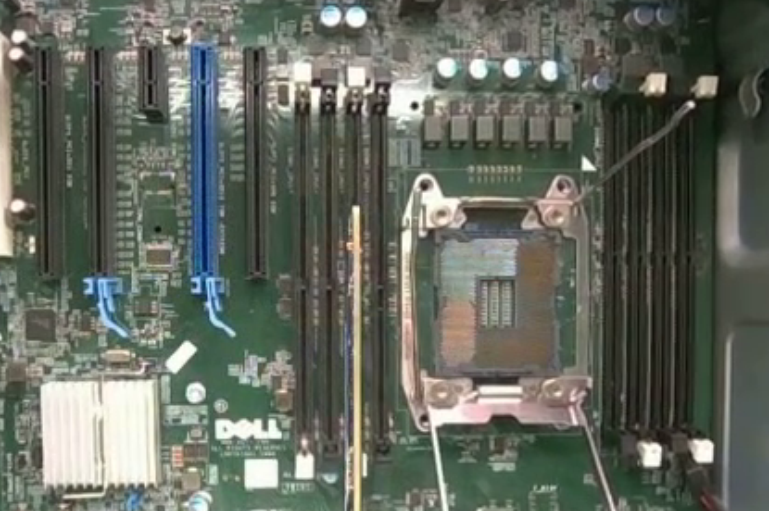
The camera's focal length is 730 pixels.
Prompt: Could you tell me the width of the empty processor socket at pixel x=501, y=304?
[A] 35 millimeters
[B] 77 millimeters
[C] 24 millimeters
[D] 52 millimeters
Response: B

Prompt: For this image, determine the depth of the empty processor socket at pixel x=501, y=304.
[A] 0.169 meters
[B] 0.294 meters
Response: B

